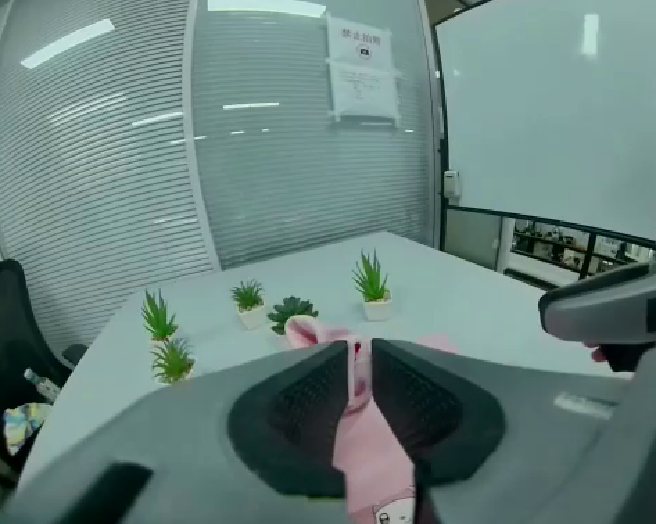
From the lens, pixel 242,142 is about 64.6cm away.
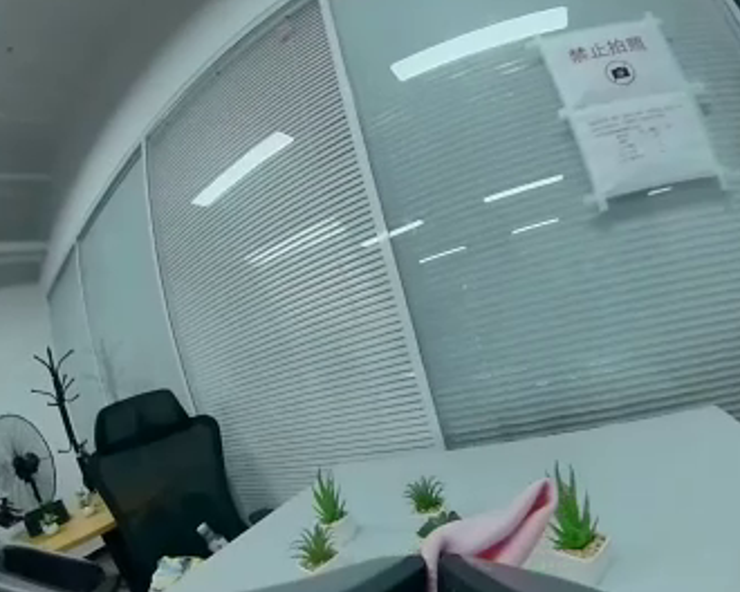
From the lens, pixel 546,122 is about 75.7cm away.
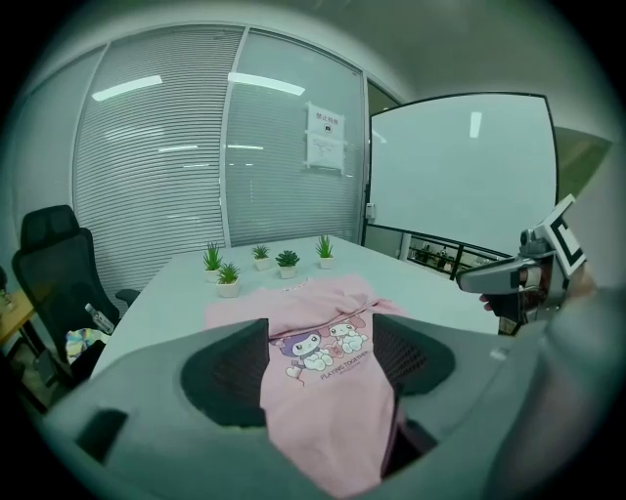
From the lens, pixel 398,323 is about 6.7cm away.
